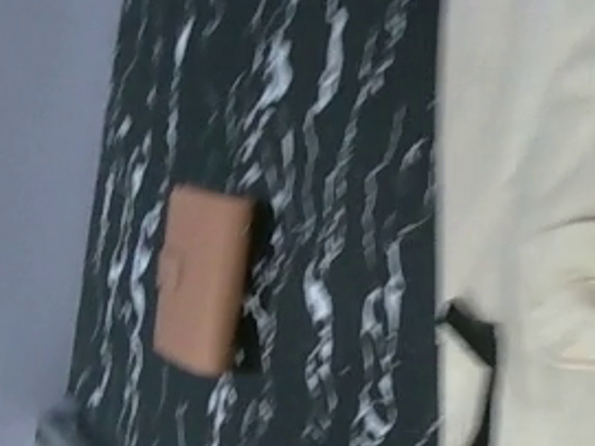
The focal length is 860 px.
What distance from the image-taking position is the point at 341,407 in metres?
0.446

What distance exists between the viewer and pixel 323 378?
460 mm

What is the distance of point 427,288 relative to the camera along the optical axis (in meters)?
0.394

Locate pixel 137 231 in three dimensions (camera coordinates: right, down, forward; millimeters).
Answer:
(-112, 8, 646)

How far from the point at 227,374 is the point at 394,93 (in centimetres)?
21.5

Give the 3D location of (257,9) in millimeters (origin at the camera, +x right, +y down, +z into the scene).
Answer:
(-21, -121, 515)

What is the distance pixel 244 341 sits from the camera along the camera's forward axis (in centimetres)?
52.2

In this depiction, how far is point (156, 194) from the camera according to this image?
62.2 centimetres

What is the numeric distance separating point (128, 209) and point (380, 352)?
0.296 meters

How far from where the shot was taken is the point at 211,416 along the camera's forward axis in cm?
55.3

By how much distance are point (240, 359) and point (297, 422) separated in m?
0.064

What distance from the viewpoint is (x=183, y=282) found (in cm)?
55.5

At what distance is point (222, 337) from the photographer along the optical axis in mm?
523

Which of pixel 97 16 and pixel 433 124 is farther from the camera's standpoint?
pixel 97 16

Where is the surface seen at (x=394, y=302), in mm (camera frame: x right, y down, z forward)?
(47, 38, 414)

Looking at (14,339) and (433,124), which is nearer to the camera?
(433,124)

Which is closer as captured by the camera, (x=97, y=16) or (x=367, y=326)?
(x=367, y=326)

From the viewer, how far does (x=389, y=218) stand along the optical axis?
419mm

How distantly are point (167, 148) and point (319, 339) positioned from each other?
20.5 cm

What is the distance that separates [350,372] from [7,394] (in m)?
0.452

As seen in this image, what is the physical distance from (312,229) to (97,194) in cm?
28.2
